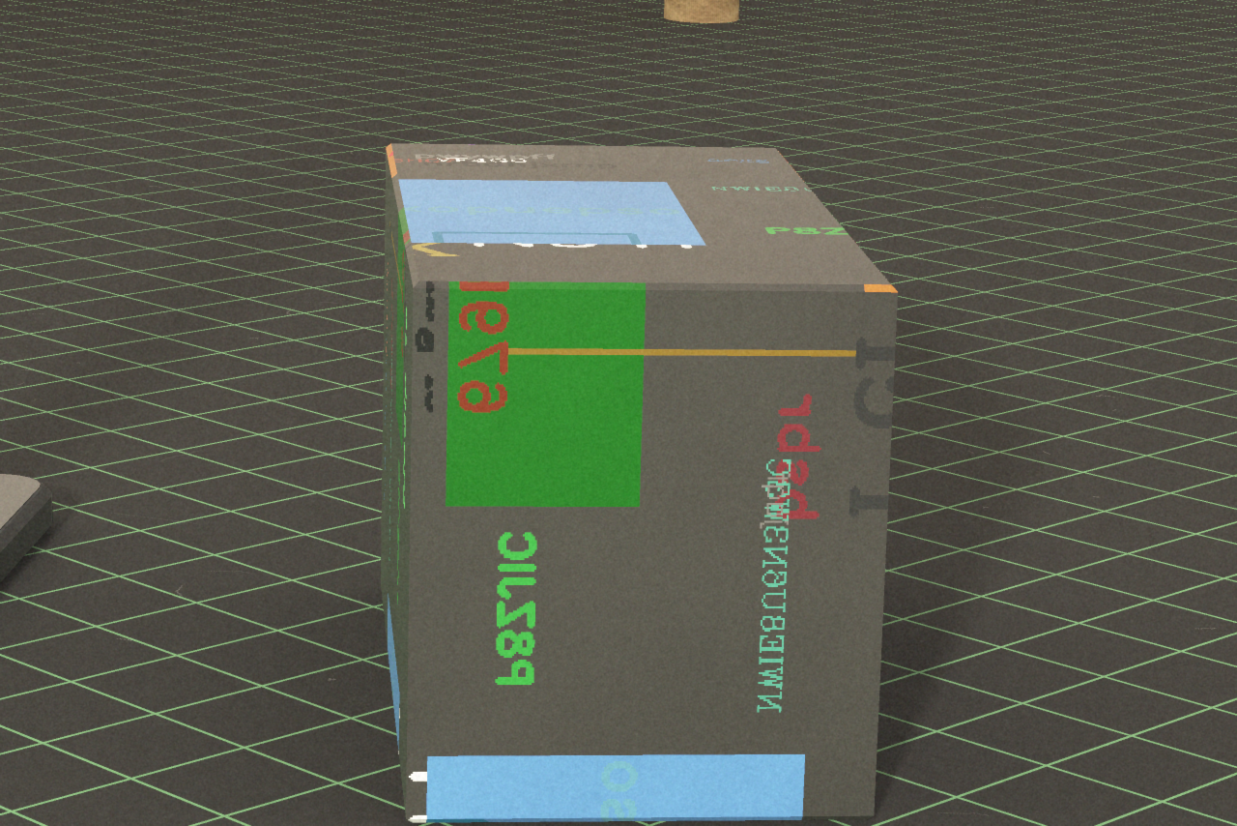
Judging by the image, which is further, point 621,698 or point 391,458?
point 391,458

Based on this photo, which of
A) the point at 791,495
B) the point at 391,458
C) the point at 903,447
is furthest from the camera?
the point at 903,447

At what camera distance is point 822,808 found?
1.588 ft

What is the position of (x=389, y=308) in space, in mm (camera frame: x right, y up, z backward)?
(-35, 16, -549)

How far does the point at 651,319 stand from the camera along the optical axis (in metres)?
0.47

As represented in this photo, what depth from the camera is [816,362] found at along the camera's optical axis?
18.48 inches

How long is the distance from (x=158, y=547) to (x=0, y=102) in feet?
1.67

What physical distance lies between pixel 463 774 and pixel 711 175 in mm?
116

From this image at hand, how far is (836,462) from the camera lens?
473mm

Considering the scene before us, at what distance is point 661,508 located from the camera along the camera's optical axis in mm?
472

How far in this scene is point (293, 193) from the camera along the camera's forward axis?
3.110 feet

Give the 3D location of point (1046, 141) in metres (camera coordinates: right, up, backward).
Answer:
(0.128, 0.081, -1.070)

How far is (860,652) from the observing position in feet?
1.57

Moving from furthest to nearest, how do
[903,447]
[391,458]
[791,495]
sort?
[903,447] → [391,458] → [791,495]

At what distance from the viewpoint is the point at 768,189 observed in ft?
1.76

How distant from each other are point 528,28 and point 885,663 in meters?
0.77

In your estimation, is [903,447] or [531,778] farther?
[903,447]

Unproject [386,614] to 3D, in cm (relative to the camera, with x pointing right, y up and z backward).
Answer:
(-3.6, -3.2, -56.1)

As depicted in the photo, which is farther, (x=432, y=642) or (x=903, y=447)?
(x=903, y=447)

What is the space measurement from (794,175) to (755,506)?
0.302ft

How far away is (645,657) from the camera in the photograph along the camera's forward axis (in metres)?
0.48

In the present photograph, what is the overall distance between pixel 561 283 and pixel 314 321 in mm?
332

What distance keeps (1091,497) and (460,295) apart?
0.23 meters
